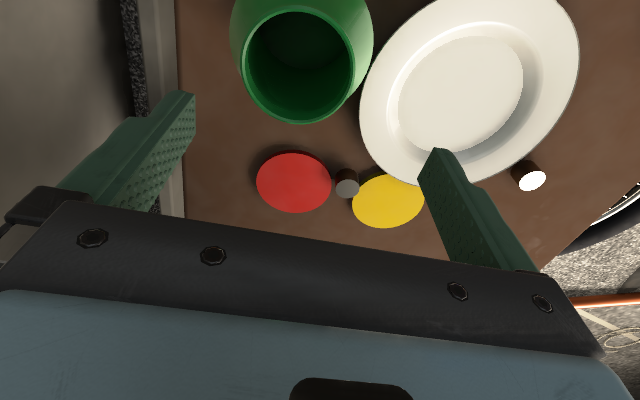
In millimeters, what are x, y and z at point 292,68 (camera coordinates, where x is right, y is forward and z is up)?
(-25, 291, 121)

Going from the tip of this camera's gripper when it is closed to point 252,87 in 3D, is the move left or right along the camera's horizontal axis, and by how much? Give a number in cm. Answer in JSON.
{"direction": "left", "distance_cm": 3.6}

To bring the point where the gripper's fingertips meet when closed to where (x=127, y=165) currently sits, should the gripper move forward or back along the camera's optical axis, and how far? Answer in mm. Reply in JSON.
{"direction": "back", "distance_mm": 59}

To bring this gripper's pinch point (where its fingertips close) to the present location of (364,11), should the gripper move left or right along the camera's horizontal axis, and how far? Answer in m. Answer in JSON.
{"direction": "right", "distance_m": 0.027}

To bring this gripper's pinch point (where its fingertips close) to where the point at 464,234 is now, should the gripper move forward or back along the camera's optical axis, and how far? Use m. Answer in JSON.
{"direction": "back", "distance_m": 0.033}

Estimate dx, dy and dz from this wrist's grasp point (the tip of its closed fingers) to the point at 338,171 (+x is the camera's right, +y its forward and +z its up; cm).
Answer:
(2.3, 22.7, 0.6)

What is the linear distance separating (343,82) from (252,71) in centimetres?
6.7

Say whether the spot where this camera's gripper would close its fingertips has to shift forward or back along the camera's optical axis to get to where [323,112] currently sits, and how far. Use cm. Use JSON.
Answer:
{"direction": "forward", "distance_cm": 3.3}

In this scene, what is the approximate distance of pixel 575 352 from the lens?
0.062 metres

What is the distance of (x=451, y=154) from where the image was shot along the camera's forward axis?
14.8cm

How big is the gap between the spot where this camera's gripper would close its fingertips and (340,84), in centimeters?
10.9

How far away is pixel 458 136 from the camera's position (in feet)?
1.120

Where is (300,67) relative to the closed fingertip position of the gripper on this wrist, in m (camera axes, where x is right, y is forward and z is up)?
(-0.017, 0.145, 0.095)

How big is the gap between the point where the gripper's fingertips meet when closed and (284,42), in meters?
0.175

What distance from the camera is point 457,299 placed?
65mm

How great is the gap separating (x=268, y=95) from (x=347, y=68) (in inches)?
2.71

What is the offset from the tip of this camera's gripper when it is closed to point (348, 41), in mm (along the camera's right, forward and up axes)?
(15, 6, 49)

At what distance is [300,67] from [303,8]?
0.501 ft

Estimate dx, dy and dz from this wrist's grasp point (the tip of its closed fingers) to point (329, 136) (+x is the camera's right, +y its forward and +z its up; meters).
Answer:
(0.012, 0.197, 0.041)

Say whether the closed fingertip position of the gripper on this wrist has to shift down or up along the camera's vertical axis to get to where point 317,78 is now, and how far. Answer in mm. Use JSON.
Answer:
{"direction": "up", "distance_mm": 77}
